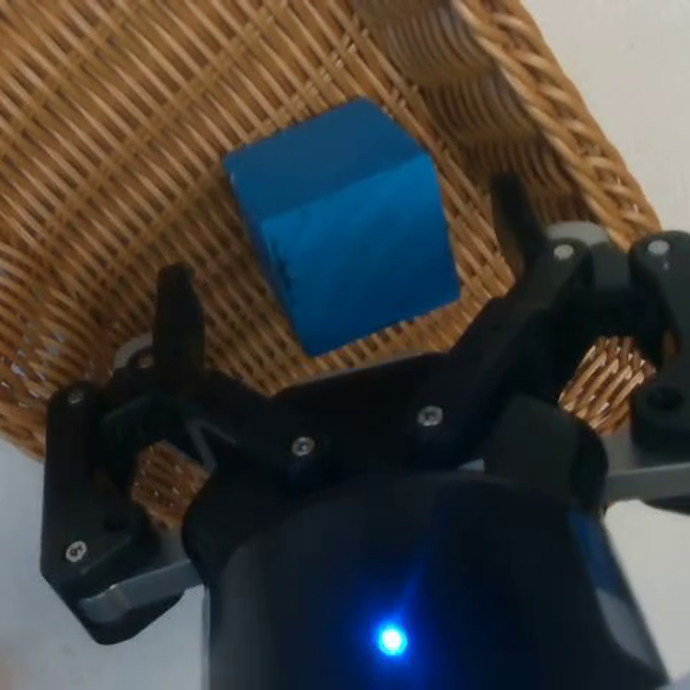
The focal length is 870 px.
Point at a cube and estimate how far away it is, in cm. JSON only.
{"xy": [345, 245], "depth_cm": 23.8}
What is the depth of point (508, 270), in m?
0.320
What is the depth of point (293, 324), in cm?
25.1
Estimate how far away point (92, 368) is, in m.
0.294
